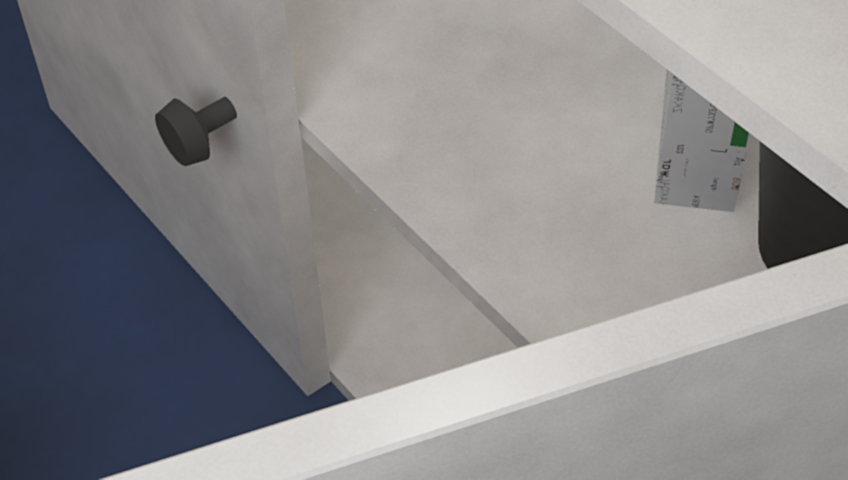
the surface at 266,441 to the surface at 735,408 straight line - 107 millimeters
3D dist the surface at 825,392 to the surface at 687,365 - 50 millimeters
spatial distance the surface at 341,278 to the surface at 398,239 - 38 millimeters
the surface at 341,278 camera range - 764 millimeters
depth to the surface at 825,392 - 343 millimeters
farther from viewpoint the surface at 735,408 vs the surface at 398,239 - the surface at 398,239
